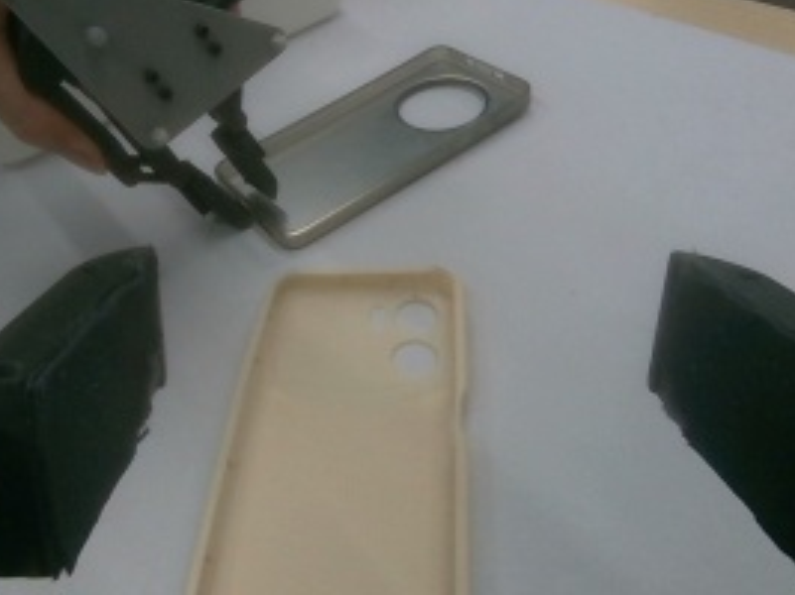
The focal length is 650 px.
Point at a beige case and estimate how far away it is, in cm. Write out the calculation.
Position in the image: (337, 507)
Edges: (230, 432), (460, 432)
Size in pixels = 460 - 230 = 230 px
Physical size: about 8.1 cm
Distance = focal length * physical size / size in pixels = 650 * 8.1 / 230 = 22.9 cm
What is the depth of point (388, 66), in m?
0.41
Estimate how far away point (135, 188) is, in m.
0.35
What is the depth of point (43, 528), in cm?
6.6
